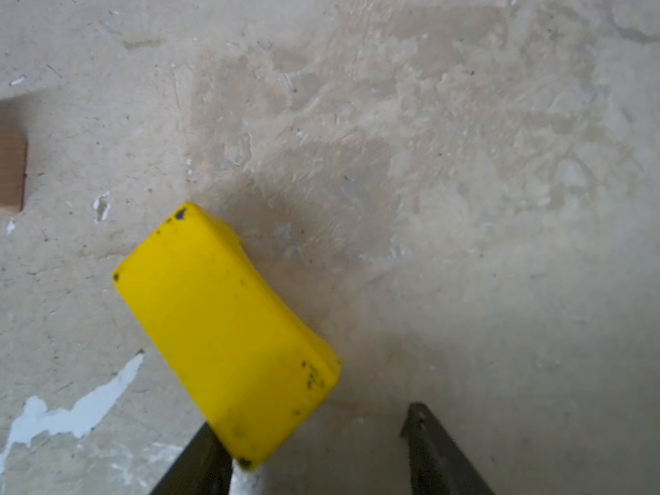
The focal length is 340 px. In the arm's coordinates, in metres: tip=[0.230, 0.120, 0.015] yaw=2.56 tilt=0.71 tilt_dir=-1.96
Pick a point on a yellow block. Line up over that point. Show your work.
Yellow block: at (258, 371)
Where the gripper would land: (320, 416)
Offset right in the picture ≈ -0.010 m
Offset up in the picture ≈ 0.016 m
Picture right, in the arm's axes = (cos(yaw), sin(yaw)) = (cos(2.56), sin(2.56)) = (-0.836, 0.549)
Picture up, in the arm's axes = (-sin(yaw), cos(yaw)) = (-0.549, -0.836)
Move = offset right × picture right + offset up × picture up = -0.010 × (-0.836, 0.549) + 0.016 × (-0.549, -0.836) = (0.000, -0.019) m
Target = tip + move = (0.230, 0.120) + (0.000, -0.019) = (0.230, 0.101) m
Length of the move = √(0.000² + (-0.019)²) = 0.019 m
Already lined up (within 0.02 m)? 0.019 < 0.02, so yes
